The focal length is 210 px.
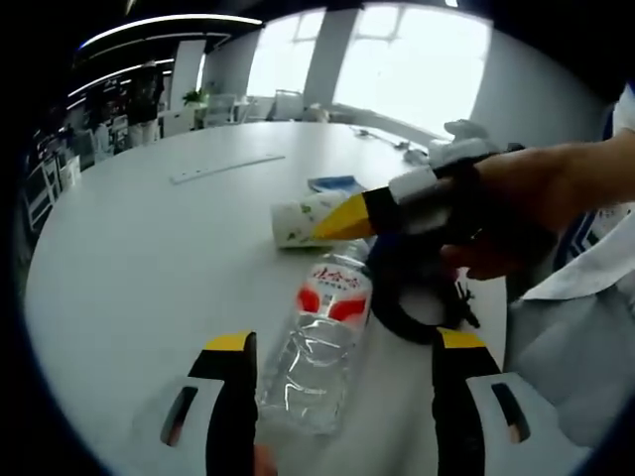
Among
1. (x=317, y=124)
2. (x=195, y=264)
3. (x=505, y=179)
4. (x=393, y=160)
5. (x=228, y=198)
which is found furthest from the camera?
(x=317, y=124)

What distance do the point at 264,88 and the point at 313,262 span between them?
4.187 m

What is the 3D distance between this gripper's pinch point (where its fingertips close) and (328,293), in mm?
21

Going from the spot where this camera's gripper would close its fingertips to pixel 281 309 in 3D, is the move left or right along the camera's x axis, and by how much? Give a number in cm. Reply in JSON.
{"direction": "left", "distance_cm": 4.7}

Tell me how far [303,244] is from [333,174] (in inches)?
11.52

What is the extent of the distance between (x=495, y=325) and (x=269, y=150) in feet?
2.099

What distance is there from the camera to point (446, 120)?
1.780m

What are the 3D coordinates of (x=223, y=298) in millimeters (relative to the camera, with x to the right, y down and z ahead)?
(-104, 50, 167)

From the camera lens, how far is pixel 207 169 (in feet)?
1.226

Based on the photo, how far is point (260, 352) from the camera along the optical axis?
0.140 m

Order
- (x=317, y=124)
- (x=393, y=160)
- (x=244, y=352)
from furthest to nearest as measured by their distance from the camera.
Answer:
(x=317, y=124) → (x=393, y=160) → (x=244, y=352)

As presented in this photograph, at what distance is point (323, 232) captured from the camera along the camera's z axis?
15.8cm

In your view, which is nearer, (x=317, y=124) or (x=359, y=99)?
(x=317, y=124)

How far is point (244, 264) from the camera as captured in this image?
0.205 m

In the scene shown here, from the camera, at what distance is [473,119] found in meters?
1.523

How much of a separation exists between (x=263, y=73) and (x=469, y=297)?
4420 mm

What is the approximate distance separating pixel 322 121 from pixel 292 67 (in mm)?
1764

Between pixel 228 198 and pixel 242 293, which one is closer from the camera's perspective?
pixel 242 293

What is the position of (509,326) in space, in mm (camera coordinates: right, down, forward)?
(251, 121, 214)

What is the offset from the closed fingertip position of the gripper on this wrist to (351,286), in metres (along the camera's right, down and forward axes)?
(0.012, -0.022, 0.018)

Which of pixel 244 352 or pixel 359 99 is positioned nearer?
pixel 244 352

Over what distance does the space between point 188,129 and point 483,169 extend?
3318 mm

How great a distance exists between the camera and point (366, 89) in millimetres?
2095

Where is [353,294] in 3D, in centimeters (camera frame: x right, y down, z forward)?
(1.1, 3.3, 13.8)

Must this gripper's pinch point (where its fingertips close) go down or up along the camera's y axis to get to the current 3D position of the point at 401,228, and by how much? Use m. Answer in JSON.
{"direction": "up", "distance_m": 0.061}

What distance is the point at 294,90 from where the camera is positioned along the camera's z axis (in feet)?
6.214

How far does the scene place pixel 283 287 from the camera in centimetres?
19.5
